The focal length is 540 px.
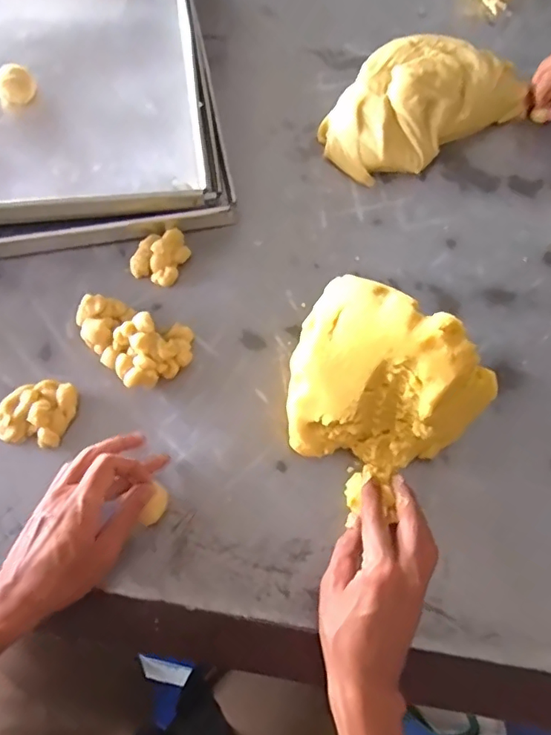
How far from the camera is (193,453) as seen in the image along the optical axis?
1.594ft

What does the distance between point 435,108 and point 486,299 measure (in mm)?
222

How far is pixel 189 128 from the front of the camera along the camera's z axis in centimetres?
58.5

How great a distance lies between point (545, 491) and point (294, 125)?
1.585ft

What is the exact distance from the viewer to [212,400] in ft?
1.66

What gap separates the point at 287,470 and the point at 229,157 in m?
0.35

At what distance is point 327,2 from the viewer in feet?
2.42

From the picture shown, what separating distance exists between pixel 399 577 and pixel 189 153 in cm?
46.3

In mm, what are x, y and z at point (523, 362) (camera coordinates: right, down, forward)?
(244, -5, 529)

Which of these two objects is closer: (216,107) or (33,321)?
(33,321)

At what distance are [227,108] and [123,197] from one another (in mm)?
204

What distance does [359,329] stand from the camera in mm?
431

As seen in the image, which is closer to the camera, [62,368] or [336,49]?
[62,368]

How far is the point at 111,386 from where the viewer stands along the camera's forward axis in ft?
1.64

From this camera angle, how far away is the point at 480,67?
620 millimetres

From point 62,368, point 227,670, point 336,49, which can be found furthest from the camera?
point 336,49

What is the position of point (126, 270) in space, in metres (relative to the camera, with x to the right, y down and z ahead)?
(-0.154, -0.100, 0.556)

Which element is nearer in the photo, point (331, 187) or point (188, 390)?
point (188, 390)

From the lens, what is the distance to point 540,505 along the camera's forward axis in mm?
487

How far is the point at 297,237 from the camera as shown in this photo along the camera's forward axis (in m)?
0.57

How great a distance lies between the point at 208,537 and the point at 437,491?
0.21 metres

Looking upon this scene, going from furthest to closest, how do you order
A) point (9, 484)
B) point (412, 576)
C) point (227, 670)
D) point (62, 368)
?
point (227, 670) > point (62, 368) > point (9, 484) > point (412, 576)

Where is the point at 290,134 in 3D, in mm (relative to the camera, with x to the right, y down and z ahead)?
(18, -275, 634)
